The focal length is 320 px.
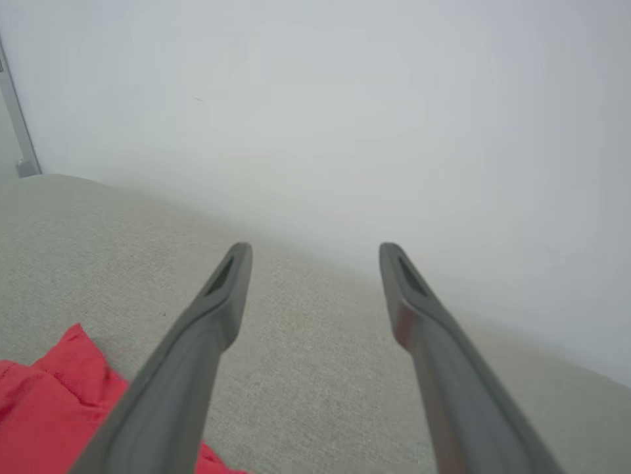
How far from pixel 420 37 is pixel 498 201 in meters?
0.260

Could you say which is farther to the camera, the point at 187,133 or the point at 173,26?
the point at 187,133

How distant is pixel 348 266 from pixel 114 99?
0.618m

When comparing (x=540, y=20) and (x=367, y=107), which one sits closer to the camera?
(x=540, y=20)

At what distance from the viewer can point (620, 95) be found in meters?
0.376

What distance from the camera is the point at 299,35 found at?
1.585ft

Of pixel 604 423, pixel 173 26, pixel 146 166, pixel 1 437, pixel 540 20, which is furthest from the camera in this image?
pixel 146 166

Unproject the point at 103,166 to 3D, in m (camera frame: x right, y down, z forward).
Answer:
(-0.537, -0.180, 0.797)

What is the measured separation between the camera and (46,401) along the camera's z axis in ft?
0.763

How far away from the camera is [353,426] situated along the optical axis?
0.282 metres

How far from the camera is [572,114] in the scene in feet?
1.321

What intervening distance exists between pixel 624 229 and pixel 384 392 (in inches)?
16.28

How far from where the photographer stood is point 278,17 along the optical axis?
19.01 inches

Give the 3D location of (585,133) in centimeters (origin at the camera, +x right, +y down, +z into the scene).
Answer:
(34.9, -13.3, 40.6)

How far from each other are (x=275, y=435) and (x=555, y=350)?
53.3 centimetres

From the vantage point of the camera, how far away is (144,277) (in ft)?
1.292

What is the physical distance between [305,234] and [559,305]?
448 mm

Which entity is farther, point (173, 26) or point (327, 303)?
point (173, 26)

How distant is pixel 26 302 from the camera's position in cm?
33.4

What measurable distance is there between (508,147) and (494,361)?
0.286m

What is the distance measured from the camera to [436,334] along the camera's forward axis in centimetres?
7.5

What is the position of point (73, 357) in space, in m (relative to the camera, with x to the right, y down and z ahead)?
(-0.207, 0.103, 0.267)

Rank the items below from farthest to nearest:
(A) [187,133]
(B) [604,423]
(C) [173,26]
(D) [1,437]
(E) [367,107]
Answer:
(A) [187,133] → (C) [173,26] → (E) [367,107] → (B) [604,423] → (D) [1,437]
